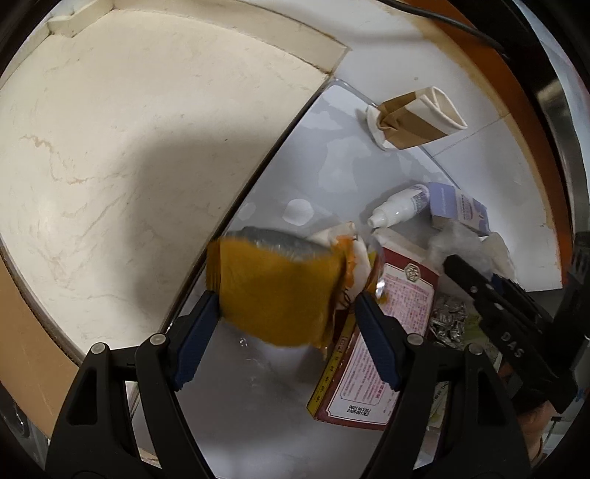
Determine whether pixel (108, 272) or pixel (364, 192) is closer to the camera.
[A] pixel (108, 272)
[B] pixel (364, 192)
Answer: A
Determine whether pixel (182, 403) or pixel (147, 160) is closer to the camera.
[A] pixel (147, 160)
[B] pixel (182, 403)
Answer: B
Determine whether pixel (214, 269) or pixel (289, 386) is closer to the camera.
[A] pixel (214, 269)
[B] pixel (289, 386)
Answer: A
